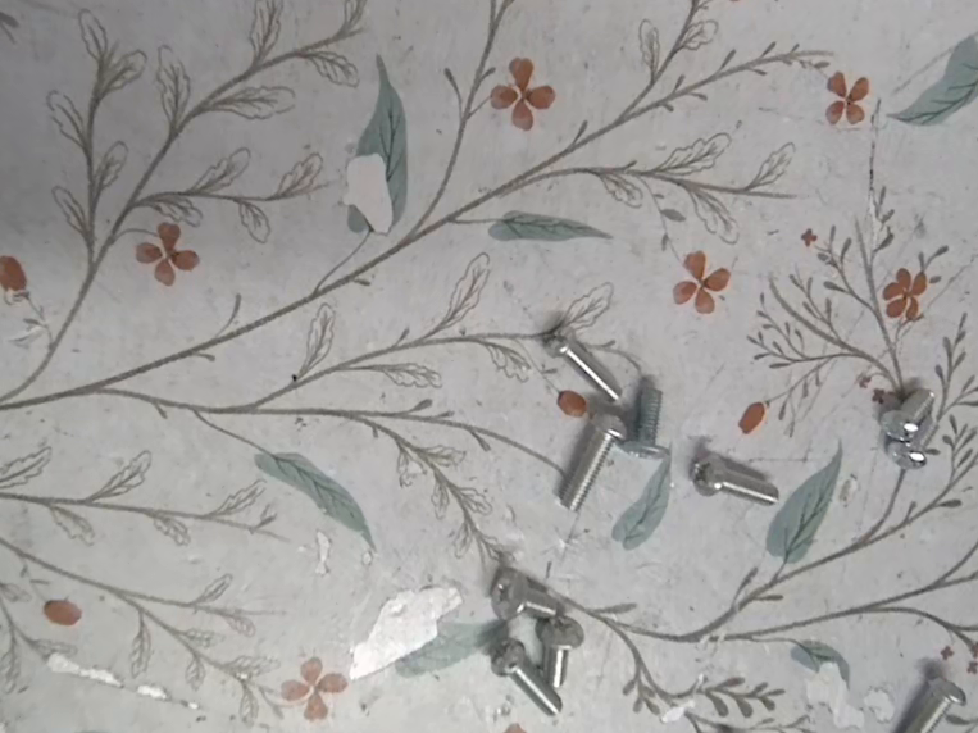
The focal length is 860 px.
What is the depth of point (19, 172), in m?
0.179
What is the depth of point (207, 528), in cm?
19.7
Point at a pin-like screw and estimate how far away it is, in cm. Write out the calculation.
Position in the image: (604, 433)
Opposite edges: (563, 506), (613, 417)
Apparent size = √((613 − 563)² + (506 − 417)²) = 102 px
Actual size ≈ 2.3 cm
Depth = focal length × actual size ÷ apparent size = 860 × 2.3 ÷ 102 = 19.4 cm
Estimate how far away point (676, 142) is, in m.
0.201
